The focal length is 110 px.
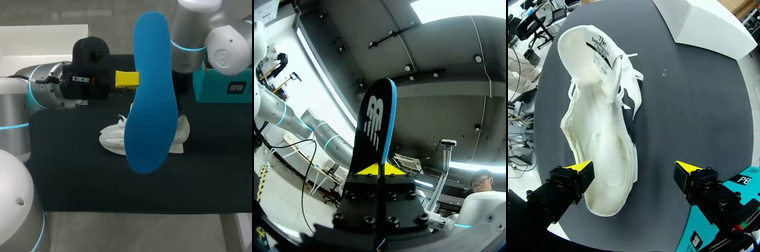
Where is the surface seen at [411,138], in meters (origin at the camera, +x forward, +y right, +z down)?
(3.429, 0.997, 0.395)

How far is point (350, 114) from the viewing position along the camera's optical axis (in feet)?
10.251

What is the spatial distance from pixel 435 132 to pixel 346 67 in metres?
3.135

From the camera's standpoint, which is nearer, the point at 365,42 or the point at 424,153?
the point at 365,42

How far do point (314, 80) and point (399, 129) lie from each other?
2994mm

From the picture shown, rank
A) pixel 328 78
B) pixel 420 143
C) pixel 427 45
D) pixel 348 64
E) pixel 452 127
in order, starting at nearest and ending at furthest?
pixel 427 45 < pixel 452 127 < pixel 328 78 < pixel 348 64 < pixel 420 143

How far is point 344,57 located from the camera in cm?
267.9

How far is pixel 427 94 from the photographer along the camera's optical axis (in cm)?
193.7

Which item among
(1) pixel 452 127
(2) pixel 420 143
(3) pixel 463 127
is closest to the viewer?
(3) pixel 463 127

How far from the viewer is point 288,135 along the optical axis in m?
2.126

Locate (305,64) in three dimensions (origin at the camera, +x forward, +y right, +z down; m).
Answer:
(2.222, -2.089, -1.717)

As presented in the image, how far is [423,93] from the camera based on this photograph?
1.967 meters

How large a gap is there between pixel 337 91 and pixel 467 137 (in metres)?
3.575

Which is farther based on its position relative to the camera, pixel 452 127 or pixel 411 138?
pixel 411 138

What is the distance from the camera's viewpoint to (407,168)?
157.11 inches

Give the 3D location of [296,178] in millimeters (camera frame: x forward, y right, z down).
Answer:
(2074, -2239, 1428)

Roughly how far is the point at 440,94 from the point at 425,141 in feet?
5.830

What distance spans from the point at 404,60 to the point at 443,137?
83.13 inches

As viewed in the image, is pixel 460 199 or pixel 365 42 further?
pixel 460 199

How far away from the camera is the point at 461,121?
198.7 cm

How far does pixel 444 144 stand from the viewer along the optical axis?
0.511m

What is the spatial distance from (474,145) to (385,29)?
11.068 ft

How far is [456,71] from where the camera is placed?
1.423 m
